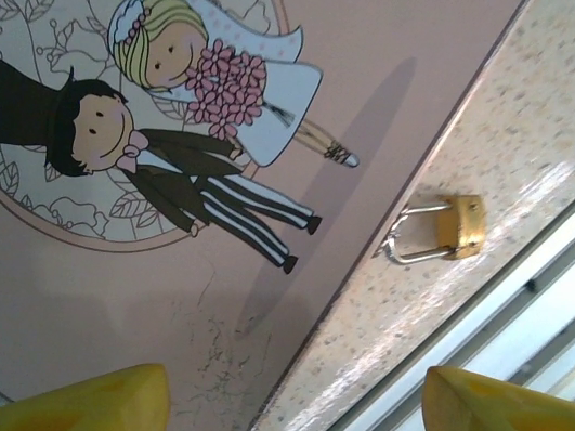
Would turning the camera to the left make the padlock at (451, 229) drift toward the edge of the frame? yes
To hold on to the padlock at (451, 229) for as long as possible while panning, which way should the camera go, left or right? right
